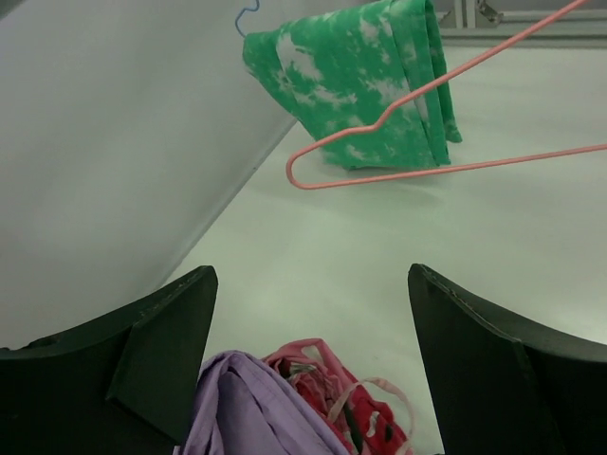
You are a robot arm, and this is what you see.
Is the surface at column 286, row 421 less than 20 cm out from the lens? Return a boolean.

False

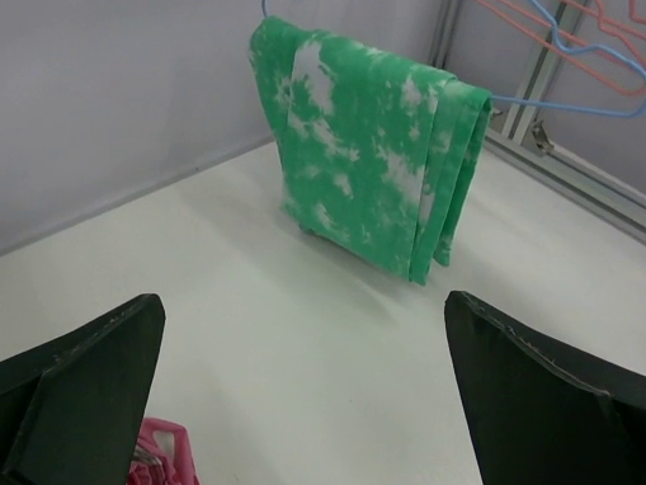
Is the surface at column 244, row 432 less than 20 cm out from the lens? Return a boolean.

False

